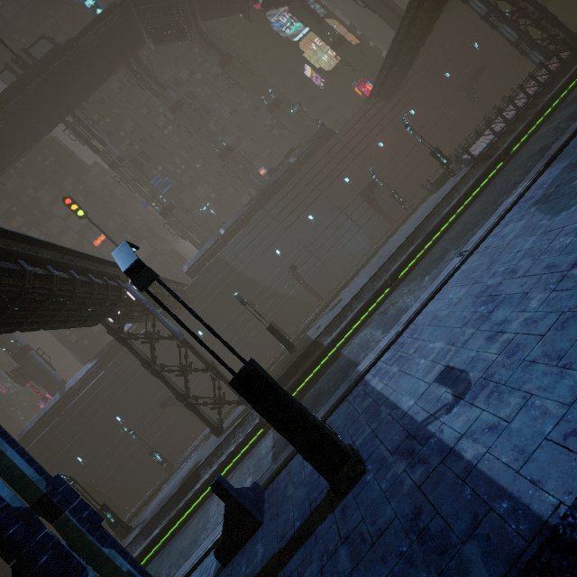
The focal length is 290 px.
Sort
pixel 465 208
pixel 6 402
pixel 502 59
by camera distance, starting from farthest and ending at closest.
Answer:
pixel 6 402 → pixel 502 59 → pixel 465 208

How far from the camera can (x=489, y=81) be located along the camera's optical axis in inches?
1377

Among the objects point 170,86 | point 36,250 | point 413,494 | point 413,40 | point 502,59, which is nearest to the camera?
point 413,494

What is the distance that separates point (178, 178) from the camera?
1732 inches

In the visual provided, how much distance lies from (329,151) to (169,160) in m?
25.5

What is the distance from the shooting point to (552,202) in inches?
245

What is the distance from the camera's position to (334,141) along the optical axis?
3359 cm

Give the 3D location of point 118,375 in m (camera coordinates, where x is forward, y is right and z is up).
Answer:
(30.58, -18.01, -9.22)

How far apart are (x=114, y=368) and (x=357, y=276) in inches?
1059

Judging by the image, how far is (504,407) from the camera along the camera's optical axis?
338 cm

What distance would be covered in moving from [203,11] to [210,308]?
3728 cm

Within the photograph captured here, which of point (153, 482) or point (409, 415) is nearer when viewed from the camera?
point (409, 415)

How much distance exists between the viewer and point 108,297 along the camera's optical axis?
16.2 meters

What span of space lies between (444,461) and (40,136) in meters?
49.3

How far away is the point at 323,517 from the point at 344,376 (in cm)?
748

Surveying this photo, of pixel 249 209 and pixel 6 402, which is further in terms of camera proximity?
pixel 6 402

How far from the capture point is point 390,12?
105 feet

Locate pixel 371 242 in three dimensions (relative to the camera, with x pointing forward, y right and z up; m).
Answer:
(33.00, 9.54, 5.31)

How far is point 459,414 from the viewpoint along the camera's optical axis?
3.86 m

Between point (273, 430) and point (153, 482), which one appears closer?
point (273, 430)

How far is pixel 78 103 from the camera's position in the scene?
117ft

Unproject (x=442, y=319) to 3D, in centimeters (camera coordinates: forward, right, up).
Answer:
(623, 332, -67)

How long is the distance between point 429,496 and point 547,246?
4.69m
